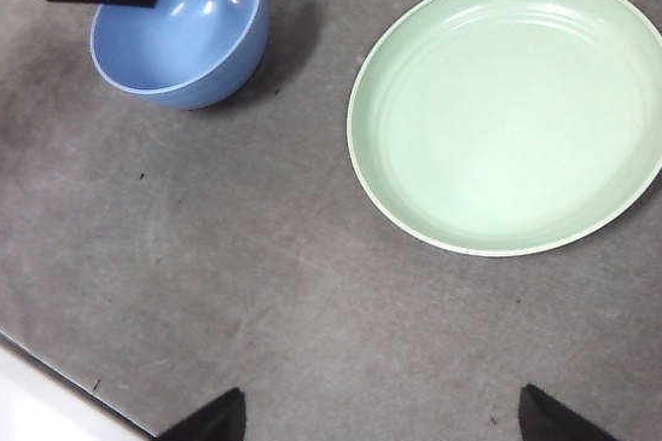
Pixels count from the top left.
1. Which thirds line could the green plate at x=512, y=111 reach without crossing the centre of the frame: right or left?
right
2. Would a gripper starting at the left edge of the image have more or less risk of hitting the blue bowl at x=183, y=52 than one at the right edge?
more
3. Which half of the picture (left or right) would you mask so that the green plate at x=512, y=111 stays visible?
left
